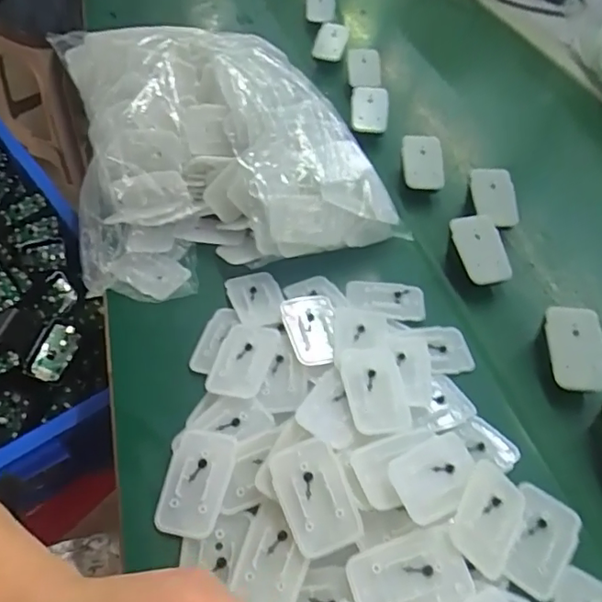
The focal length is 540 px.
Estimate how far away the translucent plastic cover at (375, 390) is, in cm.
40.2
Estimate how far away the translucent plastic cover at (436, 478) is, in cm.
35.1
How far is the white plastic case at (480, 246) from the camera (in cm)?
50.7
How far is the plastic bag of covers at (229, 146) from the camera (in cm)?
54.5
